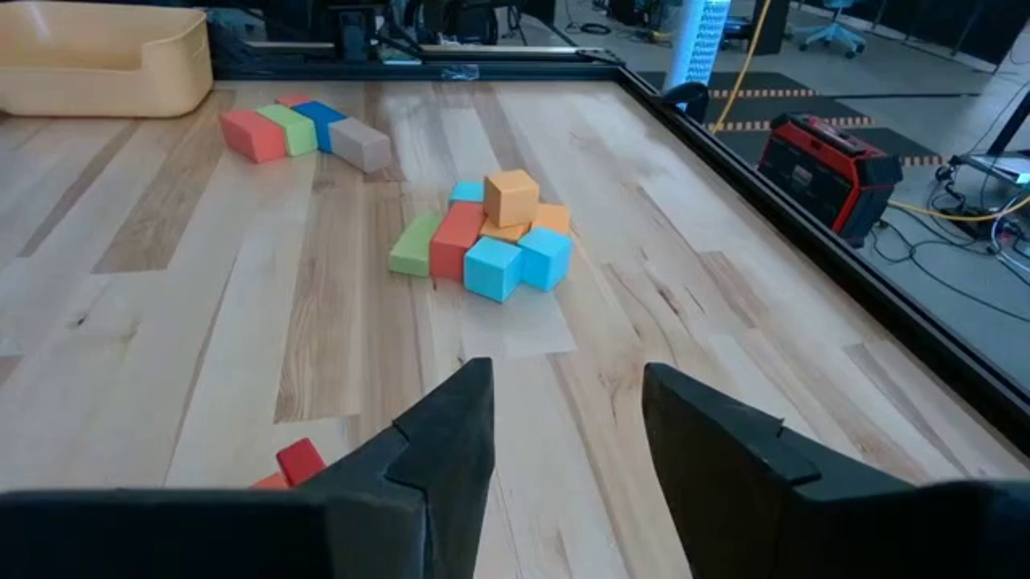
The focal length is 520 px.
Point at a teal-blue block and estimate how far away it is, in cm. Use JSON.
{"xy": [491, 258], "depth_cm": 34.6}
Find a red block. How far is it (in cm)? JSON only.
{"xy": [456, 235], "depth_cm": 36.2}
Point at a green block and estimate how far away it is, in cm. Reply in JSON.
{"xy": [298, 126], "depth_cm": 49.6}
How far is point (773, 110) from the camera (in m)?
3.212
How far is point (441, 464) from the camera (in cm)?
6.4
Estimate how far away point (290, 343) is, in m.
0.313
